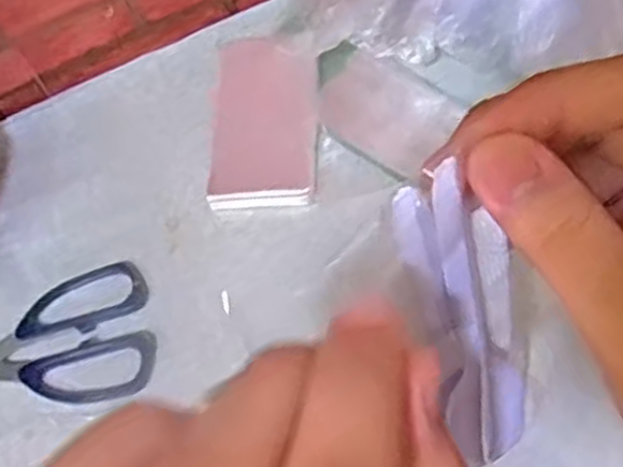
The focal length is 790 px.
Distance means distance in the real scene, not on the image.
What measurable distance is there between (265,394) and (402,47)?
0.404 m

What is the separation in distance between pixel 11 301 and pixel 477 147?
400 mm

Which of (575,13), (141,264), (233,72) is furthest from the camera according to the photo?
(233,72)

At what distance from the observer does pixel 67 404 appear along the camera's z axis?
46.8 centimetres

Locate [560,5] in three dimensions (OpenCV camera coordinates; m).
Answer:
(0.148, -0.135, 0.463)

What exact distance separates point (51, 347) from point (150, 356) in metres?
0.058

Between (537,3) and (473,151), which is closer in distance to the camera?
(473,151)

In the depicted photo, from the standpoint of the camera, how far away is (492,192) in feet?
0.582

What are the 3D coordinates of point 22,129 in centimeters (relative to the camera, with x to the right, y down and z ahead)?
(-19.0, -6.9, 56.4)

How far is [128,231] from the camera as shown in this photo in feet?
1.707

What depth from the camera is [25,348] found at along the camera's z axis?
48.8 cm

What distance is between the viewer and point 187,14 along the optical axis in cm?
57.9

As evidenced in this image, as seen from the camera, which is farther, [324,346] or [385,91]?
[385,91]

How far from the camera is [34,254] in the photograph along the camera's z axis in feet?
1.709

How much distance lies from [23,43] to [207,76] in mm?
115

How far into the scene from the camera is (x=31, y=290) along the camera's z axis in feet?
1.668

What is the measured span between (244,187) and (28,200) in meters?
0.140

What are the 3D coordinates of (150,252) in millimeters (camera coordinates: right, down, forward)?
(-98, 13, 511)

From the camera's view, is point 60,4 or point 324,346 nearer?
point 324,346

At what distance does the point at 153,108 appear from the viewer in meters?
0.561

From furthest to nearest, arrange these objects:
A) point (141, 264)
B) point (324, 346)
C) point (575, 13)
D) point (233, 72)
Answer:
point (233, 72) > point (141, 264) > point (575, 13) > point (324, 346)

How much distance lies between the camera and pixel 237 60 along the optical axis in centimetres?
56.8

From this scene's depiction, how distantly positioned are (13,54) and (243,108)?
14.5cm
